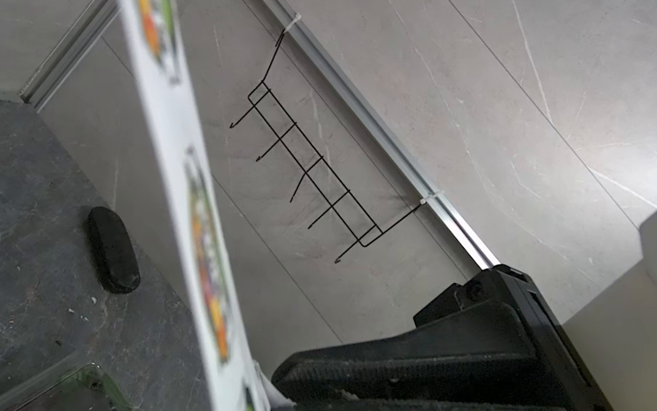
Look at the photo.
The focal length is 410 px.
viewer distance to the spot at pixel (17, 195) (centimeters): 56.3
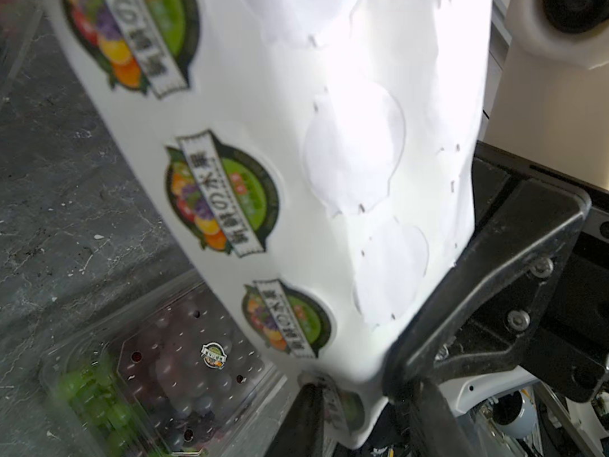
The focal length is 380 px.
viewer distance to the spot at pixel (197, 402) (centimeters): 37.0
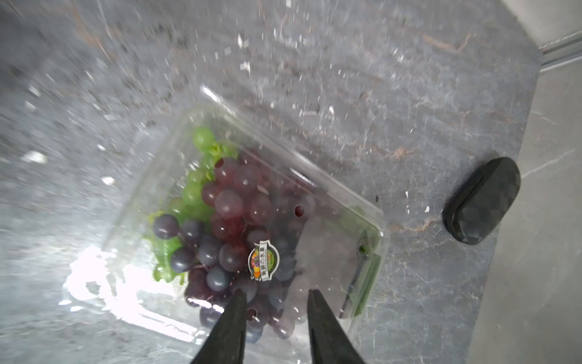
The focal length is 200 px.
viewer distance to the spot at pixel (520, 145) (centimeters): 38.5
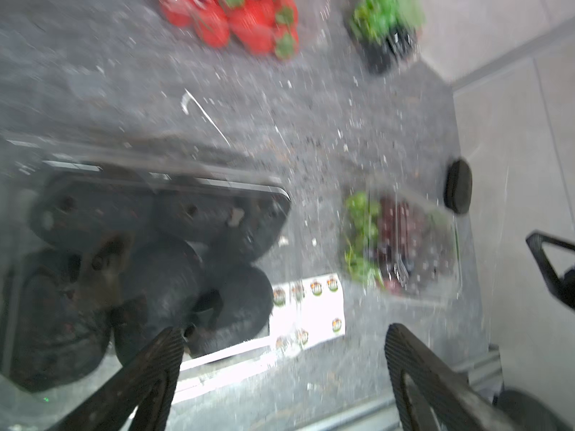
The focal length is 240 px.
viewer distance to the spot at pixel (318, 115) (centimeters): 36.9
